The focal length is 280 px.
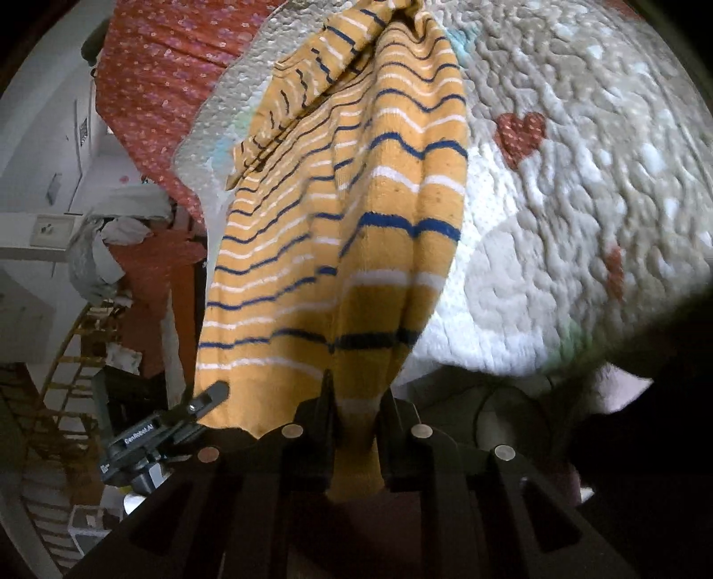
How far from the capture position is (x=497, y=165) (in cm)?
14.3

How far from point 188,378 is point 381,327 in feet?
5.518

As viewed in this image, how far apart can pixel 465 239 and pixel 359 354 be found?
0.124 metres

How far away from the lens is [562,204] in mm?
119

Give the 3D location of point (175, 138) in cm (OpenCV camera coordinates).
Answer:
(-47.5, -45.0, 51.7)

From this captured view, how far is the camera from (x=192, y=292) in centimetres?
150.1

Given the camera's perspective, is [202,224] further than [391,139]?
Yes

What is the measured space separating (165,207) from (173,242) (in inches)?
11.42

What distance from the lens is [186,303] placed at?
1.467m

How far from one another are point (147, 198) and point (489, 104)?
2015mm

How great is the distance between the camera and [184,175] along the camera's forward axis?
0.603 m

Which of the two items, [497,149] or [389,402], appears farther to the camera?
[497,149]

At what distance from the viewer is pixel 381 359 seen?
87 mm

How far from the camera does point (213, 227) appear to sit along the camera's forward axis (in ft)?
1.696

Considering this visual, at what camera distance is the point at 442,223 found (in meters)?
0.085

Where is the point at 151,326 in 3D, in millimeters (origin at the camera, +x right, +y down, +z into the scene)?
(-1626, 161, 1777)

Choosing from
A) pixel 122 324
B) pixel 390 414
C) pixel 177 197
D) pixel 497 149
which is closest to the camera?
pixel 390 414

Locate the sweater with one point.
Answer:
(356, 214)
